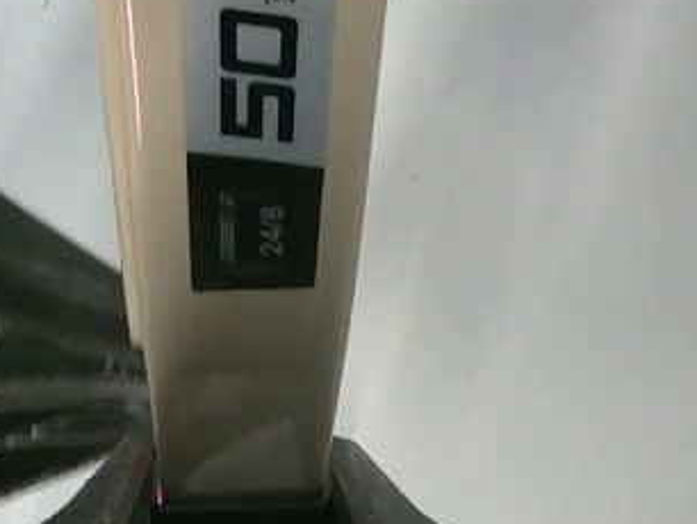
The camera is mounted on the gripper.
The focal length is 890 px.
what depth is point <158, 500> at 4.6 inches.
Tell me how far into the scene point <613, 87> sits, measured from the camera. 10.2 inches.
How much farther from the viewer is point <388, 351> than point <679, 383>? 2.4 inches.
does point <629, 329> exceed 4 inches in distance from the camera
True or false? True.
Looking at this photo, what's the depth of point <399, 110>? 12.0 inches.
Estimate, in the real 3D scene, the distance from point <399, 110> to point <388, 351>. 3.1 inches.
